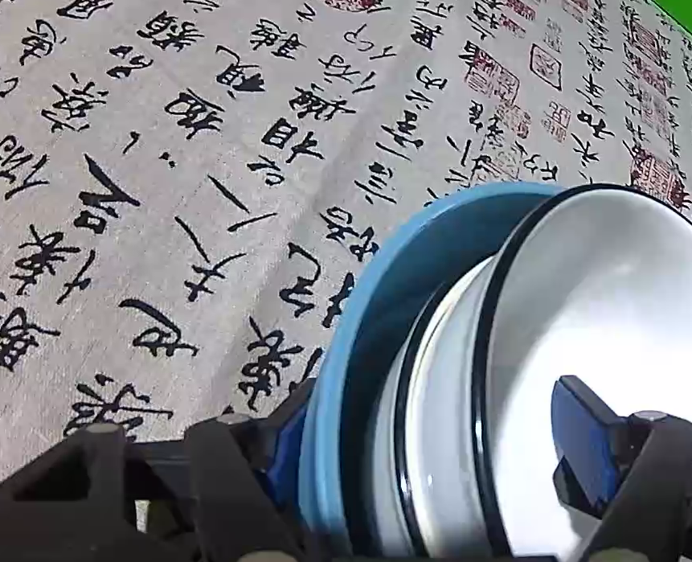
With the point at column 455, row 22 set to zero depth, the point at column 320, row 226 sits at -3.9 inches.
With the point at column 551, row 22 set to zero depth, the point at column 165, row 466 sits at -11.0 inches.
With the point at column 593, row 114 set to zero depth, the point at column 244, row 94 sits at -4.0 inches.
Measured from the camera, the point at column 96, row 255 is 6.7 inches away.
